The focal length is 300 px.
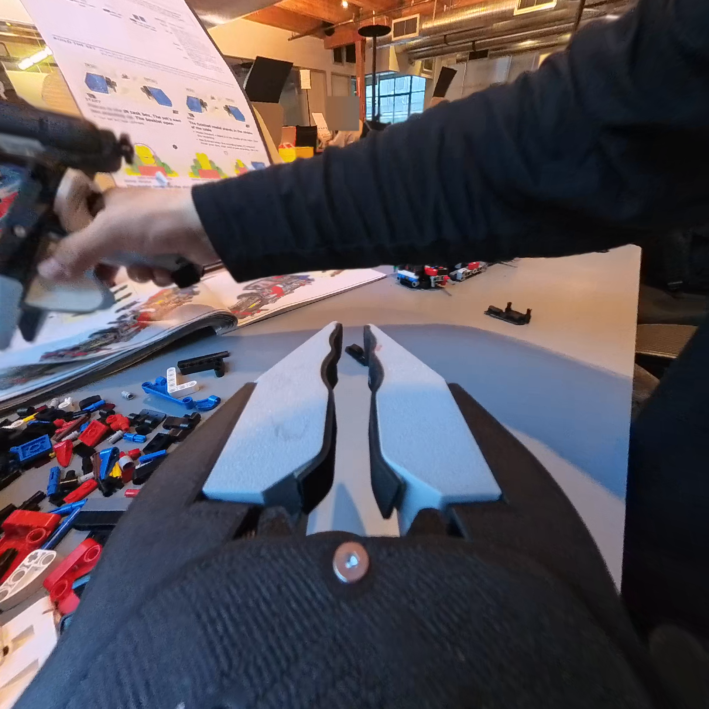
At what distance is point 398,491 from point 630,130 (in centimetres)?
26.9

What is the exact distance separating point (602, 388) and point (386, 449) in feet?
0.918

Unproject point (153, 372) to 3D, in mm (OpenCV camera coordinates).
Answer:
(-198, 18, 293)

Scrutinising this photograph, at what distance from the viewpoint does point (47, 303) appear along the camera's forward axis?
0.238 metres

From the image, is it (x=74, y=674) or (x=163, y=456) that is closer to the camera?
(x=74, y=674)

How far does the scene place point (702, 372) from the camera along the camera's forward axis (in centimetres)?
18.4

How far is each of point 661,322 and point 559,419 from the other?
2.990 ft

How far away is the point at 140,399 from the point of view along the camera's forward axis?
0.859 ft

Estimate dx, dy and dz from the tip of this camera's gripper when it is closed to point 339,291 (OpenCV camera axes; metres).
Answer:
(-0.021, -0.076, 0.280)

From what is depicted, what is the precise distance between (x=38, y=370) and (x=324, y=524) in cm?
31.7

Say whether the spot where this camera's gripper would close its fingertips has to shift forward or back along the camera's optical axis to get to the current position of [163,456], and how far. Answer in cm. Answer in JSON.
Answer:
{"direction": "forward", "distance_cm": 5.4}

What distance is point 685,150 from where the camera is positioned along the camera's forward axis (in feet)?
0.608

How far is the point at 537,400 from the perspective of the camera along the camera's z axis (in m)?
0.250

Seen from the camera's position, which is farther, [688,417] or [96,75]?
[96,75]

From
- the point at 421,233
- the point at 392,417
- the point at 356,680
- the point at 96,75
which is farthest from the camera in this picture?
the point at 96,75

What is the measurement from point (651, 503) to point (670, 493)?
0.036ft

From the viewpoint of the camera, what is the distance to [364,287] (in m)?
0.447

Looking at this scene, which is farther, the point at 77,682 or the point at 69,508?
the point at 69,508

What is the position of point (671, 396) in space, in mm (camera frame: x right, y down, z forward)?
(213, 28, 200)

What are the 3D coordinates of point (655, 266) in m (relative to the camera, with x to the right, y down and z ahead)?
(0.968, -0.282, 0.957)

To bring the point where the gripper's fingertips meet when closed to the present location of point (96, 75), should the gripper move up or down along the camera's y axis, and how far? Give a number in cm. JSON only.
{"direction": "up", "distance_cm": 36.0}

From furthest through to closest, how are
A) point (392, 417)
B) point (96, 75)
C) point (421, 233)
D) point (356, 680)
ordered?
1. point (96, 75)
2. point (421, 233)
3. point (392, 417)
4. point (356, 680)

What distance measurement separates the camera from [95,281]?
0.837 ft

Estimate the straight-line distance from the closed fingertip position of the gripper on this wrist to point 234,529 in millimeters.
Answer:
109

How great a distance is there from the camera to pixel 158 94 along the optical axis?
454 mm

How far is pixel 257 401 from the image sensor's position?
3.48 inches

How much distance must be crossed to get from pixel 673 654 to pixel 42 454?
35.8 centimetres
